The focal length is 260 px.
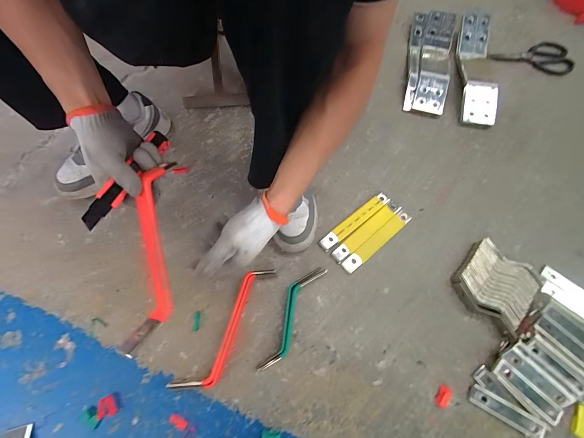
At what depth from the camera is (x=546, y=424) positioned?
1.389ft

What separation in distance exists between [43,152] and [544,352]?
3.702ft

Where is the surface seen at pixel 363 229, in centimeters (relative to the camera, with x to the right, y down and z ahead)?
(15.2, 2.2, 54.8)

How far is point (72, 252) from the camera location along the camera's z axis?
0.55 metres

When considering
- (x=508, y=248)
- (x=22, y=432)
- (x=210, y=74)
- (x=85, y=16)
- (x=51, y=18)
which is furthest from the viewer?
(x=210, y=74)

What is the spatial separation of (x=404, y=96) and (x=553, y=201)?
1.430 ft

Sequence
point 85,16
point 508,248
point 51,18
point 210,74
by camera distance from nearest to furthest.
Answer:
1. point 85,16
2. point 51,18
3. point 508,248
4. point 210,74

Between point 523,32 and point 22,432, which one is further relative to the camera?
point 523,32

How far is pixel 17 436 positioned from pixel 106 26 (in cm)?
64.3

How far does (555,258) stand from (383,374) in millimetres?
585

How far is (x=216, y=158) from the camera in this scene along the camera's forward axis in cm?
62.5

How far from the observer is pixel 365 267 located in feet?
1.72

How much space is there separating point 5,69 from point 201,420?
0.69m

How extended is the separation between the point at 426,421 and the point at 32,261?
0.81 m

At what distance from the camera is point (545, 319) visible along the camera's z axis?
469mm

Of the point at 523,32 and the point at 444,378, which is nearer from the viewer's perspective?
the point at 444,378

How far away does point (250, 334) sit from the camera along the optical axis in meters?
0.49

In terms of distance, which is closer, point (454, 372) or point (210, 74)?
point (454, 372)

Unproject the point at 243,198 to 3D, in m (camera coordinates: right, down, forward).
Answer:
(-0.110, -0.046, 0.587)

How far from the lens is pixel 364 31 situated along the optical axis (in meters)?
0.32

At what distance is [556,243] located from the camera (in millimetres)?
649

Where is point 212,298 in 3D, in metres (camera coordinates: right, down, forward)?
(-0.156, 0.157, 0.513)

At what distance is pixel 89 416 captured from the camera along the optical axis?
1.455ft
